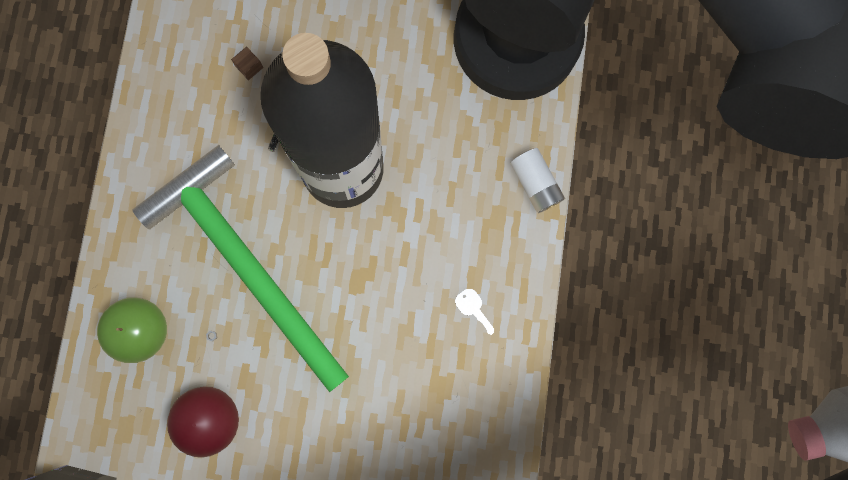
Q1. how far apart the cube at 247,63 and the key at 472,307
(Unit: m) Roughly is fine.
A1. about 0.35 m

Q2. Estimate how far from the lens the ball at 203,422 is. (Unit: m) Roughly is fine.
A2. about 0.69 m

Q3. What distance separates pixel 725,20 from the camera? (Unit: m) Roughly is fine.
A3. about 0.51 m

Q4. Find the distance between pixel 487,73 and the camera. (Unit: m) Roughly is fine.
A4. about 0.78 m

